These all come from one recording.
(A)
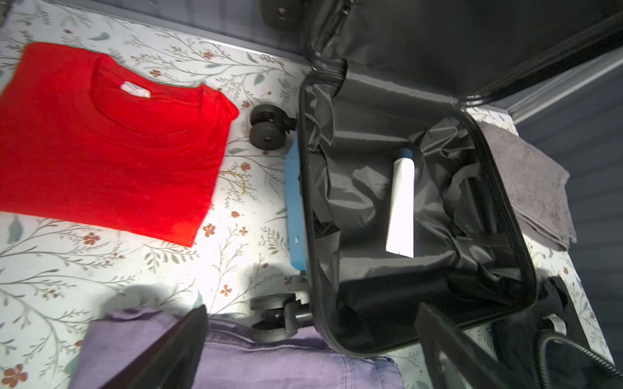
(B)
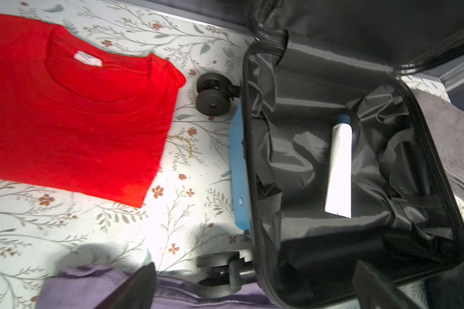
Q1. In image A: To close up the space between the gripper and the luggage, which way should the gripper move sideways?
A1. right

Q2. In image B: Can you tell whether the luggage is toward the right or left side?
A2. right

